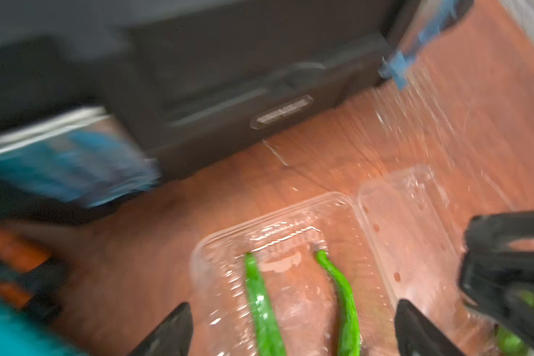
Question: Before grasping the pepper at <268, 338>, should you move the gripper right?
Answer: no

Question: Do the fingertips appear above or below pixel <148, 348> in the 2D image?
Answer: Above.

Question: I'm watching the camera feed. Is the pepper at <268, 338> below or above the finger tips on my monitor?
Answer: Below.

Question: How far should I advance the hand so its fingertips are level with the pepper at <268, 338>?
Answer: Approximately 6.0 cm.

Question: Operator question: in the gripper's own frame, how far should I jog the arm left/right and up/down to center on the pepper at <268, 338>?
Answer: 2.3 cm to the left, 12.2 cm down.

